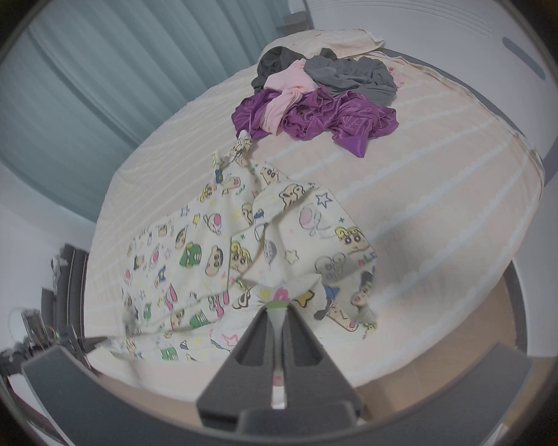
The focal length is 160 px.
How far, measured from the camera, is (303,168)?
283 millimetres

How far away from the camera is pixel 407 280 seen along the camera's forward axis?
16.2 centimetres

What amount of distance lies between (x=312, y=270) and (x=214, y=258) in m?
0.165

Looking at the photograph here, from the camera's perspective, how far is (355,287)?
16.9 centimetres

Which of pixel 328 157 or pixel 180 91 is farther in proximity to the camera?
pixel 180 91

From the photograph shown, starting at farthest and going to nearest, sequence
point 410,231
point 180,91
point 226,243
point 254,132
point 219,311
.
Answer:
point 180,91, point 254,132, point 226,243, point 219,311, point 410,231

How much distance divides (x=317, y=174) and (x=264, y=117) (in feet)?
0.632

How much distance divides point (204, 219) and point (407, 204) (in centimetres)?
35.7

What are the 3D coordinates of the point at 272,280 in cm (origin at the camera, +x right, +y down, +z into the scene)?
(-0.9, 8.0, 21.2)

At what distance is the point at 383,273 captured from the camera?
0.177m

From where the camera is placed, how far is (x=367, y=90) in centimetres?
26.5

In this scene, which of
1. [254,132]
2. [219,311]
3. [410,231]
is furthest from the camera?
[254,132]

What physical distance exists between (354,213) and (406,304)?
14.1 centimetres

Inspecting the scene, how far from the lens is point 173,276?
10.73 inches

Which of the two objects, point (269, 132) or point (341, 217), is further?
point (269, 132)

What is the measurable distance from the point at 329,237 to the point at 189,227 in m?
0.277

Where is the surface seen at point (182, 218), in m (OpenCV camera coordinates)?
(-0.218, -0.009, 0.325)

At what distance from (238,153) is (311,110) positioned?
0.575 ft

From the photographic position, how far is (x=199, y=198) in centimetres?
32.9

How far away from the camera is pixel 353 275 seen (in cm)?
17.8

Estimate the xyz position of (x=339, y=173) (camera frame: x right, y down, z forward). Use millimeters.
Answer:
(103, -84, 256)

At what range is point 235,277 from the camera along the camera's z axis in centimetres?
23.3

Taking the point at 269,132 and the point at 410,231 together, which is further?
the point at 269,132
